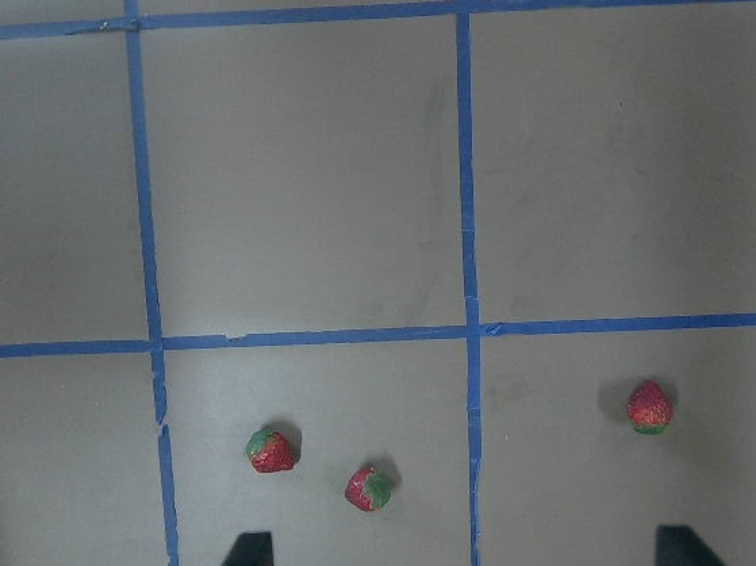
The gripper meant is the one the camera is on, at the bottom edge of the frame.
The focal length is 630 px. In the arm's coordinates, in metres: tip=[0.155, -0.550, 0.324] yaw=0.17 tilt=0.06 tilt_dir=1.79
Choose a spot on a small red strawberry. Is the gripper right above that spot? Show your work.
Small red strawberry: pixel (649, 407)
Going straight down, the gripper lands at: (434, 373)
Offset right in the picture: about 0.157 m
Offset up in the picture: about -0.025 m
Picture right, in the arm's axes = (cos(yaw), sin(yaw)) = (cos(0.17), sin(0.17)) = (0.986, 0.169)
Picture up, in the arm's axes = (-sin(yaw), cos(yaw)) = (-0.169, 0.986)
Move = offset right * picture right + offset up * picture up = 0.157 * (0.986, 0.169) + (-0.025) * (-0.169, 0.986) = (0.159, 0.002) m
Goal = tip + move = (0.155, -0.550) + (0.159, 0.002) = (0.314, -0.548) m
Distance to move = sqrt(0.159^2 + 0.002^2) = 0.159 m
Lined up (within 0.02 m)? 0.159 >= 0.02, so no
